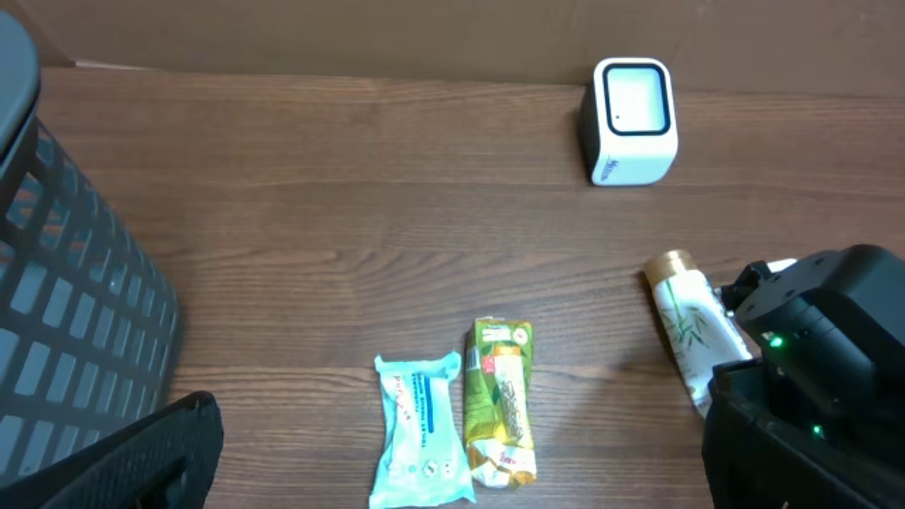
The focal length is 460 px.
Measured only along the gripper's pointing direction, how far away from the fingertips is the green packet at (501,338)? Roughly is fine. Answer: 257 millimeters
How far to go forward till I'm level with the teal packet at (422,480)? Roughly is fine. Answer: 179 millimeters
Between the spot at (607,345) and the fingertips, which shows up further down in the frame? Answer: the fingertips
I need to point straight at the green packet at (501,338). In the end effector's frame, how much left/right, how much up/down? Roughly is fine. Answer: right by 40 millimeters, down by 168 millimeters
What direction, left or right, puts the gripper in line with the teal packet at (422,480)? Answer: left
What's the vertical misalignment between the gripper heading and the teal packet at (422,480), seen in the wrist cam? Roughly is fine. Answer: down by 250 millimeters
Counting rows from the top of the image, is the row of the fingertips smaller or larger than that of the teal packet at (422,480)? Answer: smaller
